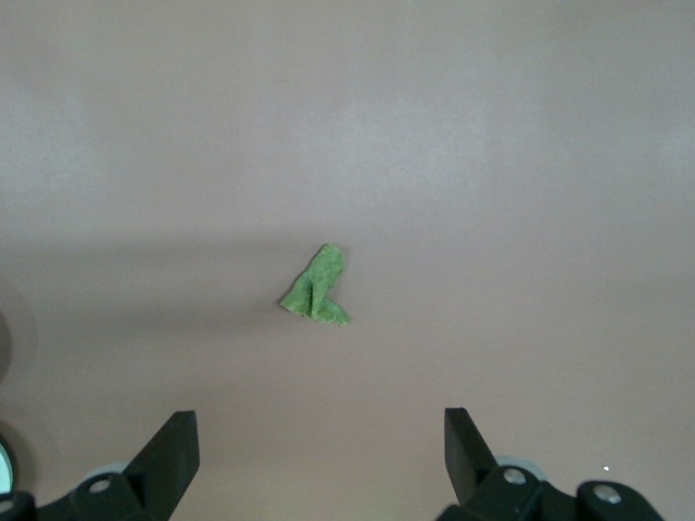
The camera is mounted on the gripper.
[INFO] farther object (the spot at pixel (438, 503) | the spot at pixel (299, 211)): the spot at pixel (438, 503)
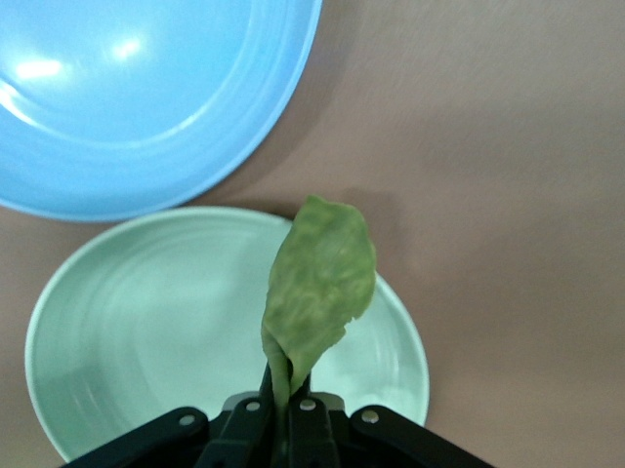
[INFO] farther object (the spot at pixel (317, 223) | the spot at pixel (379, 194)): the spot at pixel (379, 194)
